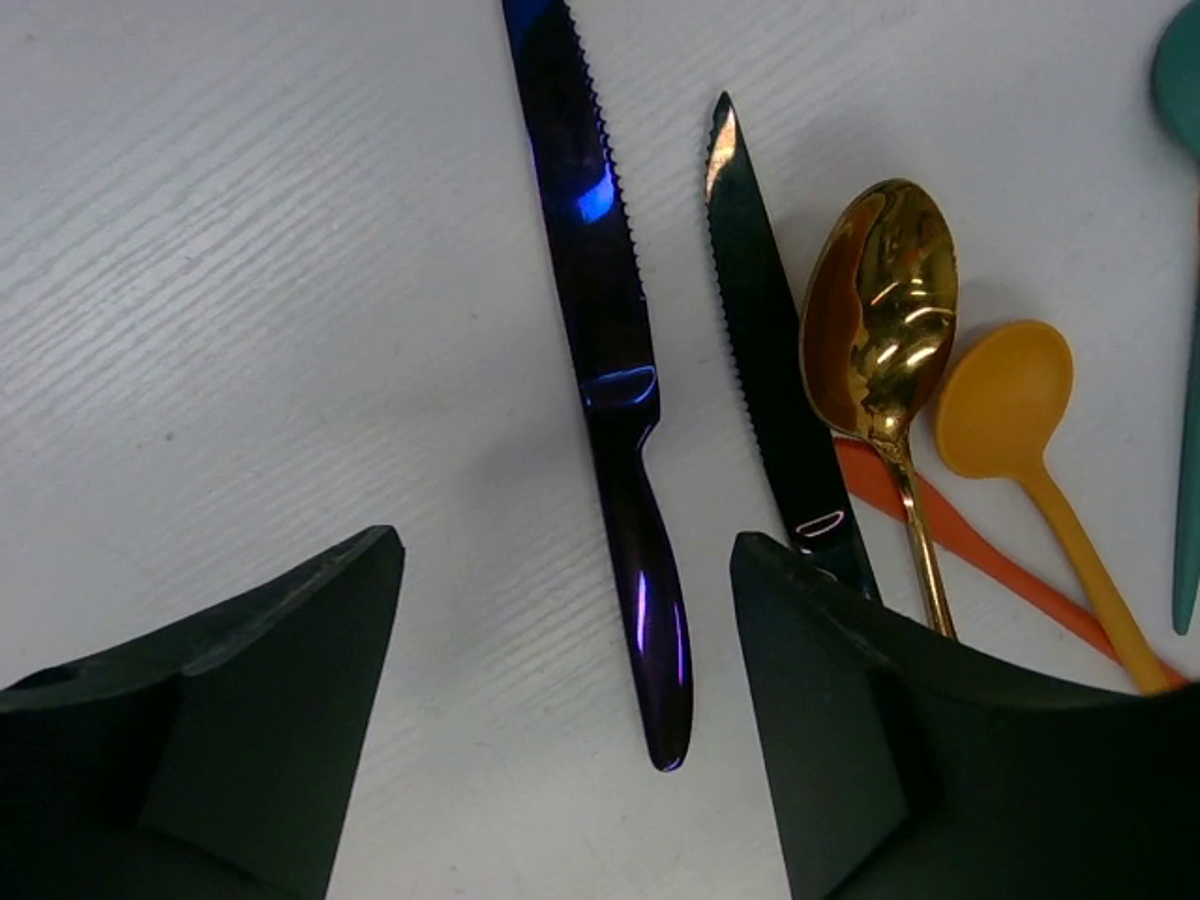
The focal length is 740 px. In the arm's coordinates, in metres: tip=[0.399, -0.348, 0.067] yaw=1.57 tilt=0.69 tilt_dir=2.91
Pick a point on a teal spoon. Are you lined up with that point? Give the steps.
Teal spoon: pixel (1169, 94)
Where the gripper would land if lowered vertically: (544, 499)
Error right in the picture ≈ 0.149 m
Error up in the picture ≈ 0.097 m
Picture right, in the arm's axes = (cos(yaw), sin(yaw)) = (cos(1.57), sin(1.57)) = (0.001, 1.000)
Picture up, in the arm's axes = (-sin(yaw), cos(yaw)) = (-1.000, 0.001)
Move = error right × picture right + error up × picture up = 0.149 × (0.001, 1.000) + 0.097 × (-1.000, 0.001) = (-0.097, 0.149) m
Goal = tip + move = (0.399, -0.348) + (-0.097, 0.149) = (0.302, -0.199) m
Length of the move = √((-0.097)² + 0.149²) = 0.178 m
Lined up (within 0.02 m)? 0.178 ≥ 0.02, so no
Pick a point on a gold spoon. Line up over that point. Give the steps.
Gold spoon: pixel (882, 304)
Where the gripper would land if lowered vertically: (544, 499)
Error right in the picture ≈ 0.069 m
Error up in the picture ≈ 0.048 m
Picture right, in the arm's axes = (cos(yaw), sin(yaw)) = (cos(1.57), sin(1.57)) = (0.001, 1.000)
Picture up, in the arm's axes = (-sin(yaw), cos(yaw)) = (-1.000, 0.001)
Move = error right × picture right + error up × picture up = 0.069 × (0.001, 1.000) + 0.048 × (-1.000, 0.001) = (-0.048, 0.069) m
Goal = tip + move = (0.399, -0.348) + (-0.048, 0.069) = (0.351, -0.279) m
Length of the move = √((-0.048)² + 0.069²) = 0.084 m
Already lined up (within 0.02 m)? 0.084 ≥ 0.02, so no
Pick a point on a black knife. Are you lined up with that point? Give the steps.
Black knife: pixel (593, 261)
Where the gripper would land if lowered vertically: (544, 499)
Error right in the picture ≈ 0.012 m
Error up in the picture ≈ 0.058 m
Picture right, in the arm's axes = (cos(yaw), sin(yaw)) = (cos(1.57), sin(1.57)) = (0.001, 1.000)
Picture up, in the arm's axes = (-sin(yaw), cos(yaw)) = (-1.000, 0.001)
Move = error right × picture right + error up × picture up = 0.012 × (0.001, 1.000) + 0.058 × (-1.000, 0.001) = (-0.058, 0.012) m
Goal = tip + move = (0.399, -0.348) + (-0.058, 0.012) = (0.341, -0.336) m
Length of the move = √((-0.058)² + 0.012²) = 0.059 m
Lined up (within 0.02 m)? 0.059 ≥ 0.02, so no
